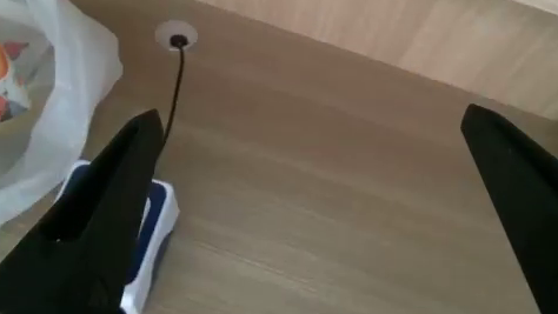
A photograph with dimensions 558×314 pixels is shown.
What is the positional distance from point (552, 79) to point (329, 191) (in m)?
0.33

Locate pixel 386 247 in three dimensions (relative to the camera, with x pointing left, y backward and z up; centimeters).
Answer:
(-11.8, -42.5, -9.9)

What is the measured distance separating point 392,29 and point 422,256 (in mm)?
282

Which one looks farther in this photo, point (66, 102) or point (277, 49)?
point (277, 49)

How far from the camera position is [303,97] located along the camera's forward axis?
0.50m

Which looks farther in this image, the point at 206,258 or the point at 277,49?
the point at 277,49

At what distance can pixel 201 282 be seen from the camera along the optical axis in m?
0.38

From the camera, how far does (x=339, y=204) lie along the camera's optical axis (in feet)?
1.44

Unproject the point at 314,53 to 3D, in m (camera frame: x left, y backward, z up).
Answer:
(-0.051, -0.531, 0.145)

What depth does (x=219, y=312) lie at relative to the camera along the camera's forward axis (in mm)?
367

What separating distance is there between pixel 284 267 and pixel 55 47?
31.4 cm

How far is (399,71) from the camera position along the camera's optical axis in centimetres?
54.2

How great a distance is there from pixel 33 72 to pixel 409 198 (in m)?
0.45

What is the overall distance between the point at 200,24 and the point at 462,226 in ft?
1.40

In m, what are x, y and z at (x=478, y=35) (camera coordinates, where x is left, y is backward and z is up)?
(-0.246, -0.465, 0.150)

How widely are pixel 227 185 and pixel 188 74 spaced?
0.517 ft

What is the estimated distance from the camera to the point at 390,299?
40.0 cm

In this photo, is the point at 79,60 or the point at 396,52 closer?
the point at 79,60

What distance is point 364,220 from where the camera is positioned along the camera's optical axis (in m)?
0.43

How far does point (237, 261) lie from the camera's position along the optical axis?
39.1 cm

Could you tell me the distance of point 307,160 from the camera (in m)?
0.46
